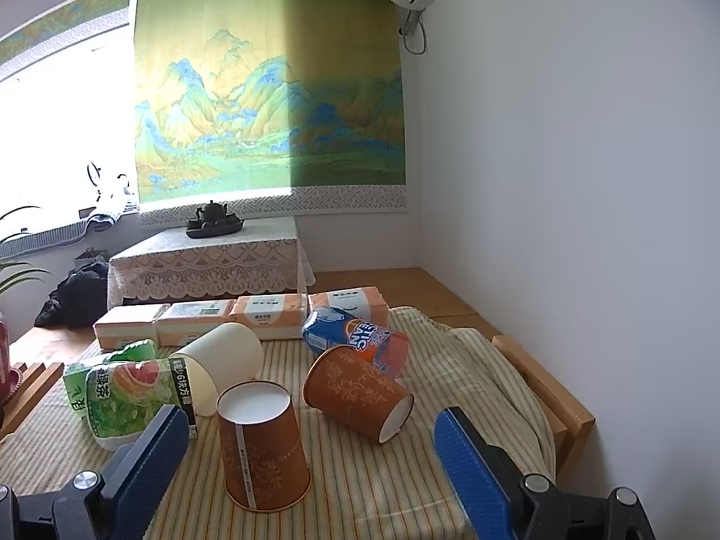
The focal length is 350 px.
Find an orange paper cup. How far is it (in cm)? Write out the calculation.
Position in the image: (344, 385)
Endpoints: (343, 422), (373, 366)
Apparent size = sqrt((373 - 343)^2 + (422 - 366)^2) = 64 px
True size: about 5.7 cm
Distance from the camera = focal length * true size / apparent size = 350 * 5.7 / 64 = 31.2 cm
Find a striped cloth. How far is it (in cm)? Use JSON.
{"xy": [379, 517], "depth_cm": 22.3}
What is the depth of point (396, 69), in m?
1.50
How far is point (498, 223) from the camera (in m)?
1.09
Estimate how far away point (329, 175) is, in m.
1.73
